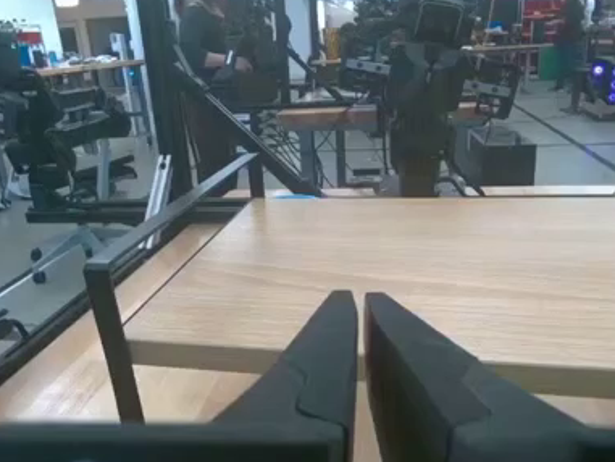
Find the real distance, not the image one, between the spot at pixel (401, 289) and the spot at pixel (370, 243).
61 mm

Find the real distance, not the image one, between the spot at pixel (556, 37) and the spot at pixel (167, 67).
4902 mm

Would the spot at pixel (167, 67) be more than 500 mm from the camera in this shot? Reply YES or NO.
YES

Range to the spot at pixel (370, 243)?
296 mm

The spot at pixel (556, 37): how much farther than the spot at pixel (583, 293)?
4491 mm

